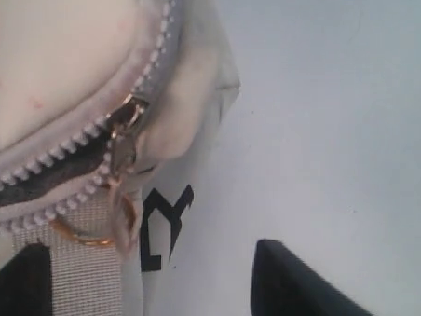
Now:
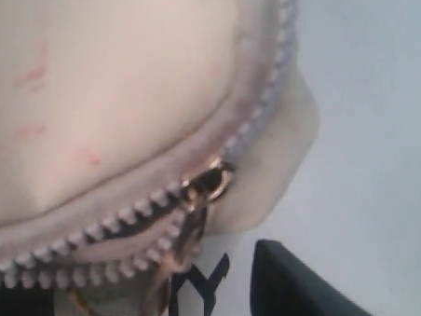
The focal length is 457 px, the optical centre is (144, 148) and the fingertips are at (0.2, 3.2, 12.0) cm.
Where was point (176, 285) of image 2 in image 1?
[147, 212]
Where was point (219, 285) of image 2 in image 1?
[184, 211]
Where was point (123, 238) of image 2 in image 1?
[72, 166]
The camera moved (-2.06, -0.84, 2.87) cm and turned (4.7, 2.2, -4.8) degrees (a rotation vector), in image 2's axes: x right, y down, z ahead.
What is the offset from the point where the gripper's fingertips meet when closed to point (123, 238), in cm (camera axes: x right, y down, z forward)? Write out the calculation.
Same point in image 1: (72, 166)
Lens distortion: small
Corrected for the turn = (72, 166) rotated by (-4.7, -2.2, 4.8) degrees = (51, 197)
Disparity in x = 51 − 123 = -72 px
Pixels from centre = 51 − 144 = -93 px
Depth = (focal length × move right − pixels from centre × move ahead) ÷ disparity = (457 × (-2.06) − (-93) × 2.87) ÷ (-72) = (-941.42 − (-266.91)) ÷ (-72) = -674.51 ÷ (-72) = 9.4 cm
Right of the camera = (x − centre x) × depth ÷ focal length = (123 − 144) × 9.4 ÷ 457 = -0.4 cm
Down from the camera = (y − centre y) × depth ÷ focal length = (238 − 148) × 9.4 ÷ 457 = 1.9 cm
Offset = (right, down, depth) − fingertips = (-0.4, 1.9, 9.4) − (0.2, 3.2, 12.0) = (-0.6, -1.3, -2.6) cm
Between the fingers? no
